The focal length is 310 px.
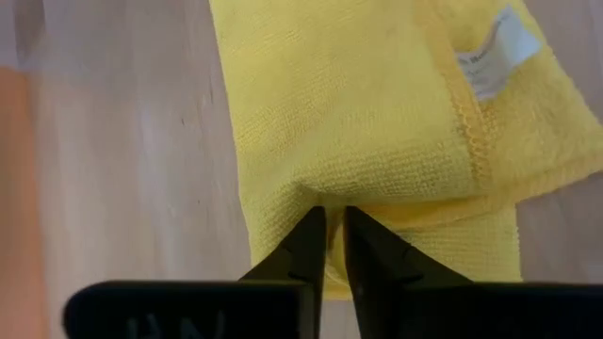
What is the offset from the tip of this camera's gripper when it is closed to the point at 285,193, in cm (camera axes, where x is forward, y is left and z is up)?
(0.3, 1.7, 1.1)

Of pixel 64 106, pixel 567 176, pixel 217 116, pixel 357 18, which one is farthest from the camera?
pixel 64 106

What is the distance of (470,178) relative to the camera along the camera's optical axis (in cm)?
9.4

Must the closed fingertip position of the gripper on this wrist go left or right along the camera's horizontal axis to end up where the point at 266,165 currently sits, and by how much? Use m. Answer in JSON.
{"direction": "left", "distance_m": 0.026}

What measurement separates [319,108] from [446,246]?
67 mm

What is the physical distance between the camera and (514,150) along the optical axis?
92 millimetres

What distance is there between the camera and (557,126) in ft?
0.30

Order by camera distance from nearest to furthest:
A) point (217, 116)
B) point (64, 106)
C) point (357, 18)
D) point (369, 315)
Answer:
1. point (369, 315)
2. point (357, 18)
3. point (217, 116)
4. point (64, 106)

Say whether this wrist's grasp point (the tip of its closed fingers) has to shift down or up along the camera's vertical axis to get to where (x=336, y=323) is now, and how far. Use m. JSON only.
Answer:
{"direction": "down", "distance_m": 0.045}

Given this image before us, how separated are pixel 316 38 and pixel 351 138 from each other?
0.163 ft

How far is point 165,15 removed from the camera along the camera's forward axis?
0.18m

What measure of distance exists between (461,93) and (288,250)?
7.2cm

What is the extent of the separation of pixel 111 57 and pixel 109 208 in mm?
101

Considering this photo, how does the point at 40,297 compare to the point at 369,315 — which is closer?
the point at 369,315

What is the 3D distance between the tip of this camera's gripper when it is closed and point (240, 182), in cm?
4.9

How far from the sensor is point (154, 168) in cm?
18.0

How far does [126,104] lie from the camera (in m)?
0.20

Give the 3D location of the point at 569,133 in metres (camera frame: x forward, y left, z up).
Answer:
(0.090, -0.079, 0.012)

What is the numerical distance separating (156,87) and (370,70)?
0.440ft

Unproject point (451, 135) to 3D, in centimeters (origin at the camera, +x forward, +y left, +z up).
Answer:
(9.4, -4.6, 1.1)

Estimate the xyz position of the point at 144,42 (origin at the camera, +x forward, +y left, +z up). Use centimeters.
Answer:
(18.9, 10.0, 8.1)

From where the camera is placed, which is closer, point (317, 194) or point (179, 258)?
point (317, 194)

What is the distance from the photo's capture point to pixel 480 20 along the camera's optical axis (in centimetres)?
10.1

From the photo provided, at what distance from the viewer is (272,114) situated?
13.0 centimetres

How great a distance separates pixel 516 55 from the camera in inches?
3.71

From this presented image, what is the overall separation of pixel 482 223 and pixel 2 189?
1.036 feet
